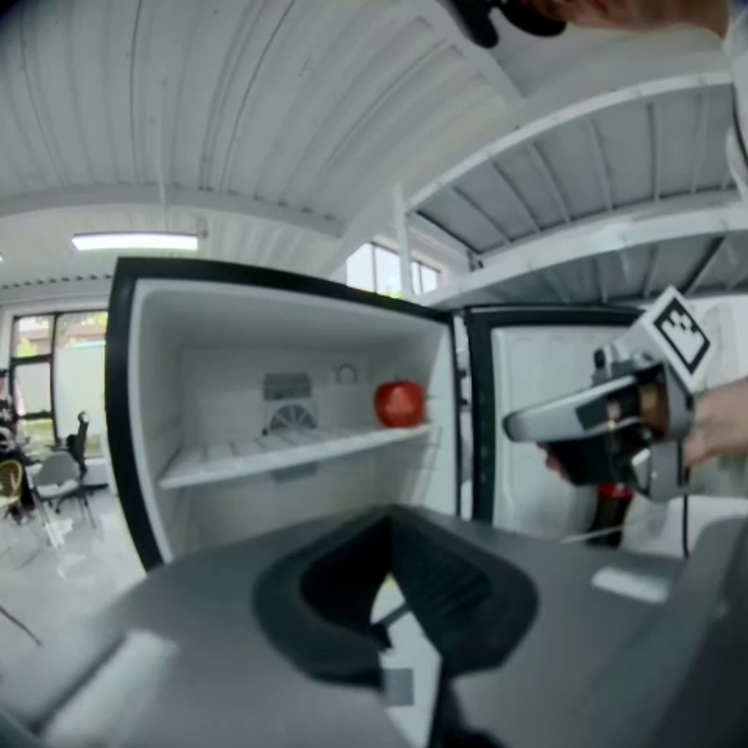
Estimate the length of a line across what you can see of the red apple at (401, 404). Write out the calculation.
Real size ≈ 7.4 cm
Opposite edges: (374, 404), (425, 404)
Size in the image = 425 − 374 = 51 px
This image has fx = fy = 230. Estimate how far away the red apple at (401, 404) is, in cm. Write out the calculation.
Depth = focal length × real size / size in the image = 230 × 7.4 / 51 = 33.4 cm
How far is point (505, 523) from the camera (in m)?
0.31
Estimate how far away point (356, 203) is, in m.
1.90
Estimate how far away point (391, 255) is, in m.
4.69
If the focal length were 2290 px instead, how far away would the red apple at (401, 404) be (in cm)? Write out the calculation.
Depth = focal length × real size / size in the image = 2290 × 7.4 / 51 = 332.3 cm
